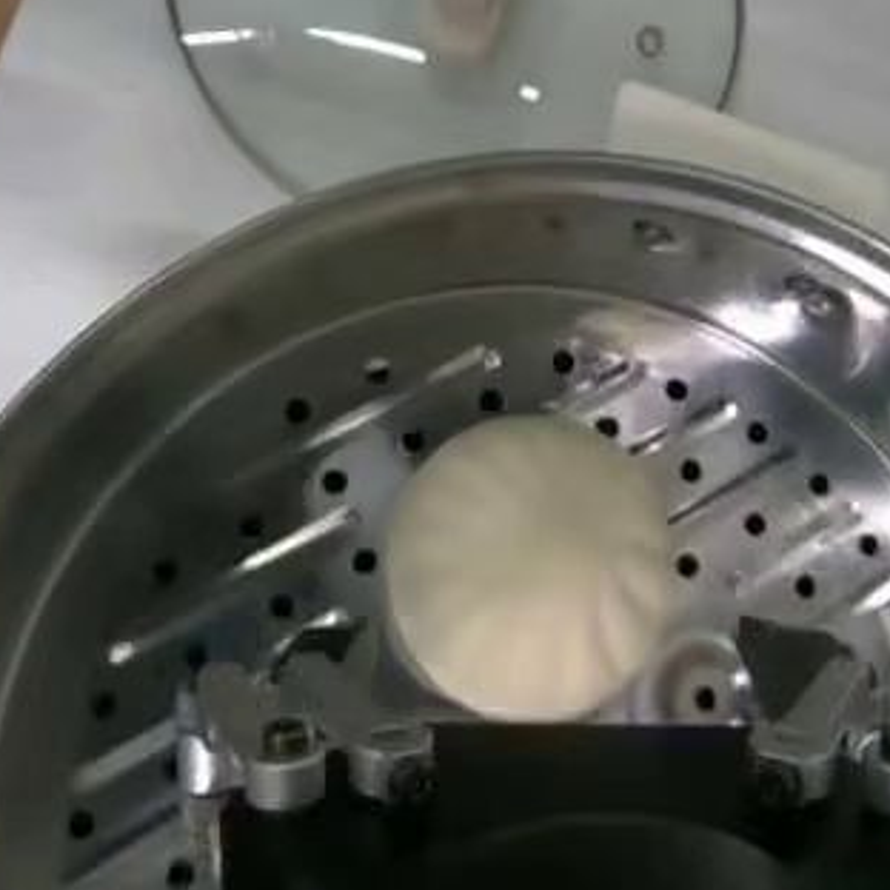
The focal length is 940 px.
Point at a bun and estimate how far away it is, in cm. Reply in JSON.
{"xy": [534, 569], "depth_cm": 21.6}
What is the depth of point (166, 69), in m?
0.428
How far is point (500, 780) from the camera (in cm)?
15.1
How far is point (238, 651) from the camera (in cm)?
24.2
